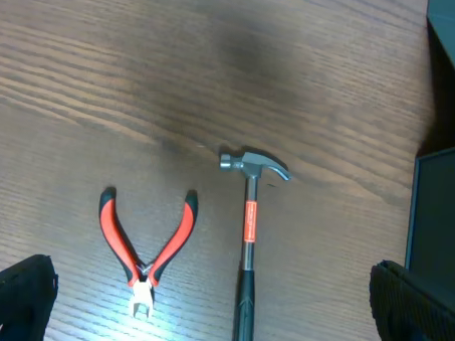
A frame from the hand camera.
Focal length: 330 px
> Are you pointing at the black-and-red handle located at x=185, y=229 closely enough that the miss is under 50 millimeters? Return a boolean.
false
> Do you need to move left to be aligned with the red-handled pliers? Return a boolean.
true
> How far ahead along the tool axis is the red-handled pliers from the TCP? Answer in millimetres. A rough figure will do.
The along-axis distance from the fingertips to the red-handled pliers works out to 135 millimeters.
